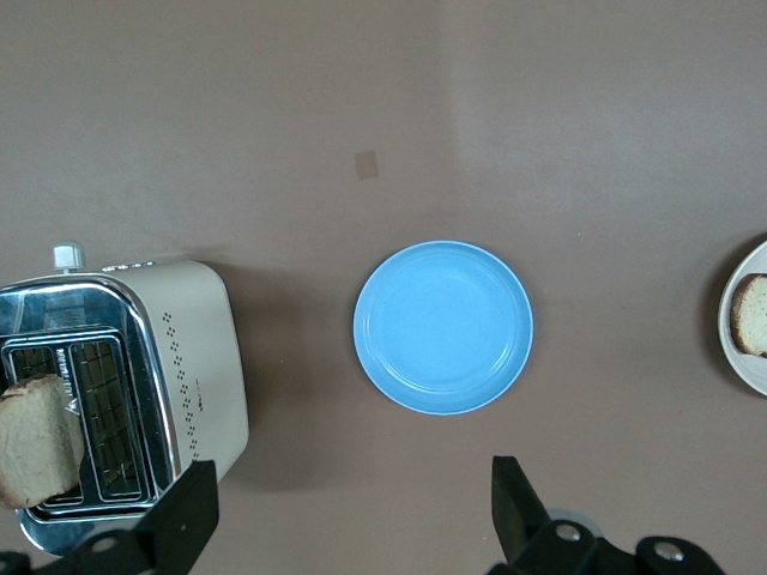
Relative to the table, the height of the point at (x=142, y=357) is one hundred eighty-one millimetres.
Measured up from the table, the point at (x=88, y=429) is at one hundred seventy-seven millimetres.
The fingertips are three hundred seventy-eight millimetres off the table.
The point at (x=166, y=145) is zero millimetres above the table.
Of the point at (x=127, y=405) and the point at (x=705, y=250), the point at (x=127, y=405) is higher.
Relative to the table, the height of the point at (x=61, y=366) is one hundred eighty-two millimetres.
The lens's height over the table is five hundred thirty-one millimetres.
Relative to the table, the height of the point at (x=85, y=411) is one hundred seventy-seven millimetres.
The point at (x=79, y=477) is one hundred eighty millimetres above the table.
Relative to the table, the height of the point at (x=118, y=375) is one hundred seventy-nine millimetres.
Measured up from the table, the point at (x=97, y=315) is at one hundred eighty-two millimetres.
